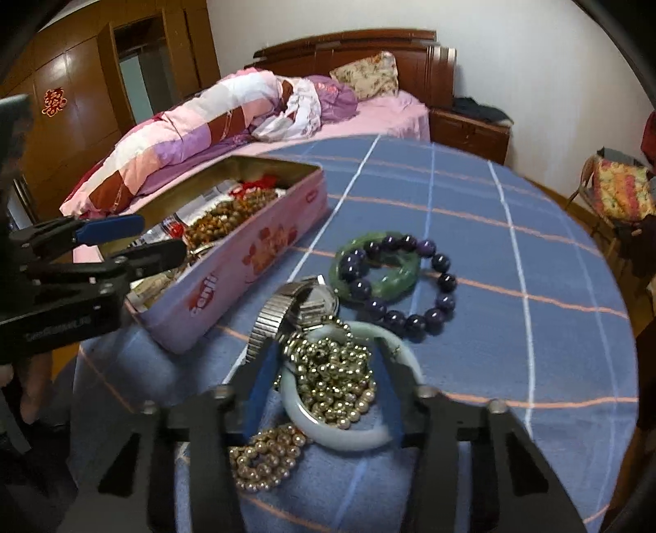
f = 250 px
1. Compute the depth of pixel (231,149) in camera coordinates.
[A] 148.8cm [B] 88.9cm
B
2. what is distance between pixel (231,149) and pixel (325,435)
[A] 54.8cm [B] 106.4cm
B
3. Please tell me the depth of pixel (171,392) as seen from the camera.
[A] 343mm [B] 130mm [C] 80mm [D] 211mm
B
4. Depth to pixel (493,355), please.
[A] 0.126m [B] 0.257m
A
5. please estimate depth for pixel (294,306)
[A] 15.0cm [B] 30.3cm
A
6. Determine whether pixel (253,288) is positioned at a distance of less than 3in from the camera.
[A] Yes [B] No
B
